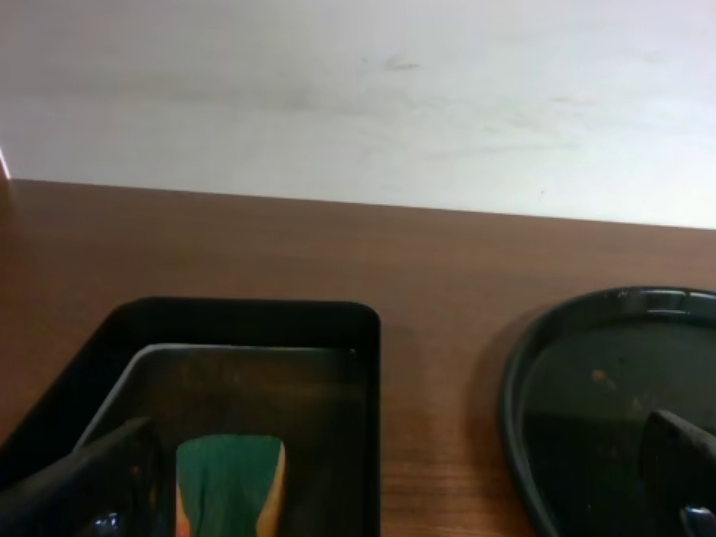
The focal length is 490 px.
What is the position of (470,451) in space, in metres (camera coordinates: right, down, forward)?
(0.070, 0.114, 0.295)

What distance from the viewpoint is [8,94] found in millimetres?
634

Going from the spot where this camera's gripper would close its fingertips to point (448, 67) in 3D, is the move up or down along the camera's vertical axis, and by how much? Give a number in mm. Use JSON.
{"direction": "up", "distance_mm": 260}

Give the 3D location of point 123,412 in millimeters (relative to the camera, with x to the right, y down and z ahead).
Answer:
(-149, 92, 324)

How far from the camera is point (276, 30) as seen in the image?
21.57 inches

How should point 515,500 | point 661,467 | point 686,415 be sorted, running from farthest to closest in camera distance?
point 686,415 → point 515,500 → point 661,467

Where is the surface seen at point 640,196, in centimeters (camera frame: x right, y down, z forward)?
(35.4, -9.1, 57.2)

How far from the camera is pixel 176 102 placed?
0.60 m

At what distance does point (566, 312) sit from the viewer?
0.39 metres

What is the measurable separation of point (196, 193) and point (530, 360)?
479 millimetres

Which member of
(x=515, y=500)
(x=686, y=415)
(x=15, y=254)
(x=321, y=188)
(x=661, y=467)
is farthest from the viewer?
(x=321, y=188)

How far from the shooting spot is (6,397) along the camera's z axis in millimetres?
342

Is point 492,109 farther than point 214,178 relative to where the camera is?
No

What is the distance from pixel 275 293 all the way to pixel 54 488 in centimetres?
37.8

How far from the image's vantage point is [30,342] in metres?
0.39

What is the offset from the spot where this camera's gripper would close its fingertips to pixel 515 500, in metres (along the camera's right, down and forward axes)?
(0.080, 0.098, 0.170)

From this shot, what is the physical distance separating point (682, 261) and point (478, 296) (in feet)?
0.84

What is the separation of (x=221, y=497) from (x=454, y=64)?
48.2cm

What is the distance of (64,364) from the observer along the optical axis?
368mm

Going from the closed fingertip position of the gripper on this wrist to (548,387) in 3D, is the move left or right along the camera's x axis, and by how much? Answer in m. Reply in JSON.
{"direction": "right", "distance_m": 0.128}

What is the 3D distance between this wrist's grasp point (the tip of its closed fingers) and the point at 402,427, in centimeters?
22.9

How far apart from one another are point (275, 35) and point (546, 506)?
52.8 centimetres

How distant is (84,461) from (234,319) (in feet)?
0.97

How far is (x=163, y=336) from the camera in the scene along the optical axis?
375 millimetres

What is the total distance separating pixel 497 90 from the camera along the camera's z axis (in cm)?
54.1

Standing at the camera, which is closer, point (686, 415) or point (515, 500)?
point (515, 500)

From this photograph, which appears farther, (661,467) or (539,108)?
(539,108)
